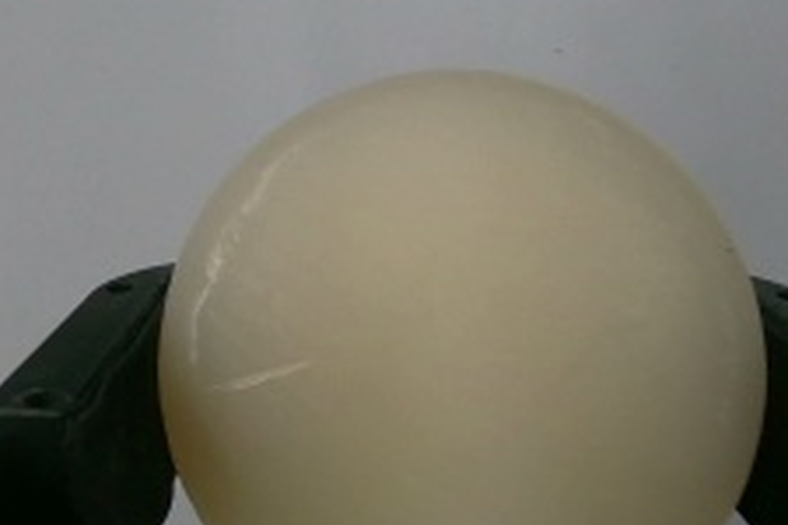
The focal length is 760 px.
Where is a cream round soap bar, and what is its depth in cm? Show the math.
Location: (464, 348)
Opposite edges: (162, 371), (761, 371)
Apparent span = 761 - 162 = 599 px
Actual span ≈ 5.9 cm
Depth = focal length × actual span / apparent span = 760 × 5.9 / 599 = 7.5 cm
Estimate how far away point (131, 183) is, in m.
0.168
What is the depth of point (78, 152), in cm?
17.0
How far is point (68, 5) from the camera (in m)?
0.174
